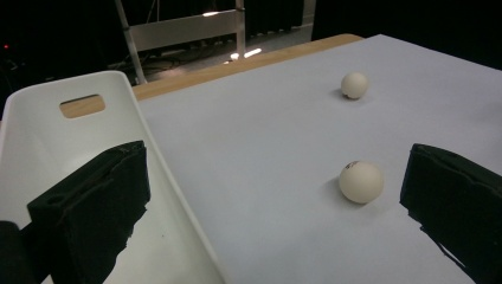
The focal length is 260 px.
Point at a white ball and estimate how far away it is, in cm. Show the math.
Pixel: (361, 175)
Endpoints: (339, 182), (383, 182)
Apparent span = 383 − 339 = 44 px
Actual span ≈ 3.8 cm
Depth = focal length × actual span ÷ apparent span = 260 × 3.8 ÷ 44 = 22.5 cm
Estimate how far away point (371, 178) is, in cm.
23.3
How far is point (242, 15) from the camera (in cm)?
173.9
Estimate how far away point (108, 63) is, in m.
1.81
